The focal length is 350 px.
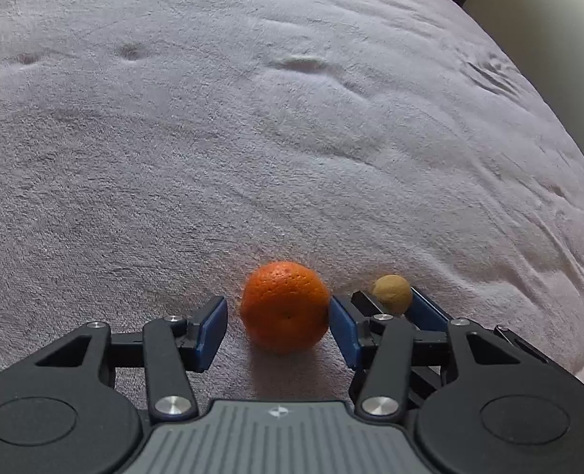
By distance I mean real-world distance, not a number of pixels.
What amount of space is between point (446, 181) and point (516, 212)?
0.105 metres

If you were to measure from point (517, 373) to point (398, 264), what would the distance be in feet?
0.548

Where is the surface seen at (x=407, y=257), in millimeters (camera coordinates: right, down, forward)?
(80, 14, 237)

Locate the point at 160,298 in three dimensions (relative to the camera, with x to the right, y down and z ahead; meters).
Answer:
(-0.068, 0.032, 0.173)

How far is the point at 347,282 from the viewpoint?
0.703 ft

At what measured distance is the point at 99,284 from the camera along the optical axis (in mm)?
163

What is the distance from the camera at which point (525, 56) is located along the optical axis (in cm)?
137.4

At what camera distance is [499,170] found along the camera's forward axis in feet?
1.164

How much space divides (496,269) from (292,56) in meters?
0.281

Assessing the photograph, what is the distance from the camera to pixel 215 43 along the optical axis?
301 millimetres

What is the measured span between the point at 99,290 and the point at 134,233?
0.127ft

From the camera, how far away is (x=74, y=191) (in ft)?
0.598

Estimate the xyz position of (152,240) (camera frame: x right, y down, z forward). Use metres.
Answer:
(-0.077, 0.002, 0.185)

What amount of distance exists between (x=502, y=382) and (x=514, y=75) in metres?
0.916

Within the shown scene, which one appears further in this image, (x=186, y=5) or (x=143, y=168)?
(x=186, y=5)

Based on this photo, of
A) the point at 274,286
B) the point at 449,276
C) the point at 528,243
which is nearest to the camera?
the point at 274,286

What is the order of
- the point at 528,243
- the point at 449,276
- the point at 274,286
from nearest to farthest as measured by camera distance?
the point at 274,286 < the point at 449,276 < the point at 528,243

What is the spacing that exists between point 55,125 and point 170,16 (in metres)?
0.194

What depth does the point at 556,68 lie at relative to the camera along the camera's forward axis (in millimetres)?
1212

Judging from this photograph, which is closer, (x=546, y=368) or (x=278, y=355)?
(x=546, y=368)

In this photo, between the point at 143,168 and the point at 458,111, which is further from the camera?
the point at 458,111

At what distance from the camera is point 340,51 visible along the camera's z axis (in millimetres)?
370

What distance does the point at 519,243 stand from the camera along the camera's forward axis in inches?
11.77
